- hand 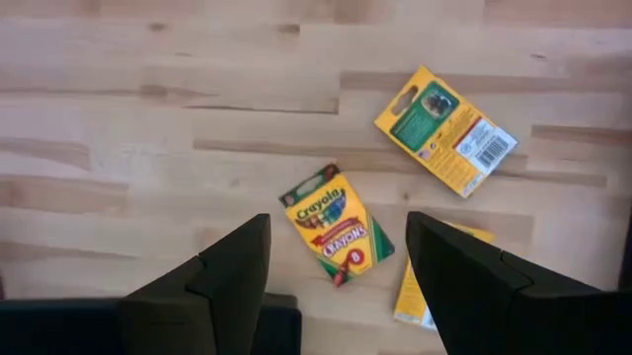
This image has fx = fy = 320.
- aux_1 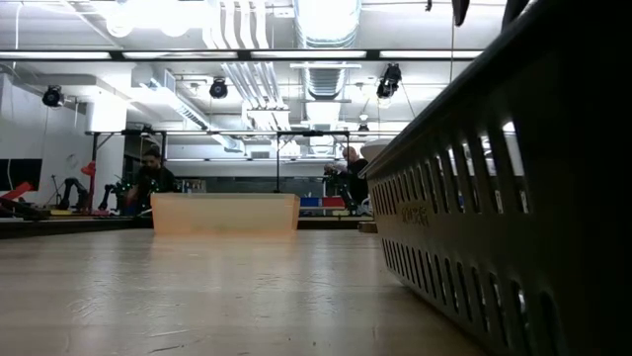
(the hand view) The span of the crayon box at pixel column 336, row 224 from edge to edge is 7.3 centimeters.
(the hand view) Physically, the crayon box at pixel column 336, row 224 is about 11.1 centimeters in length.
